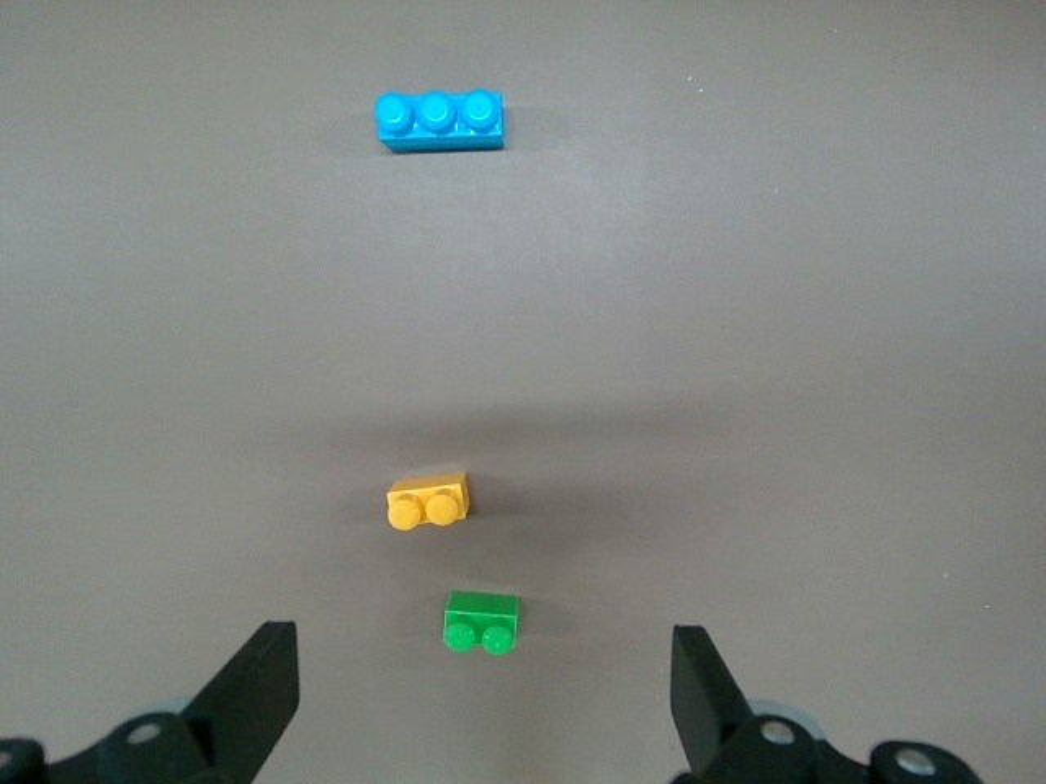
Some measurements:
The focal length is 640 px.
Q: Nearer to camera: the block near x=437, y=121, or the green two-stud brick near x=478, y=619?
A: The block
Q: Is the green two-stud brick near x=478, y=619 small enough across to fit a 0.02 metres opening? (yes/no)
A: No
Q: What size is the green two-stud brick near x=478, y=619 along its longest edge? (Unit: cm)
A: 6.1 centimetres
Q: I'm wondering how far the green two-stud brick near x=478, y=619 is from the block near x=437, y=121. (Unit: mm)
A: 399 millimetres
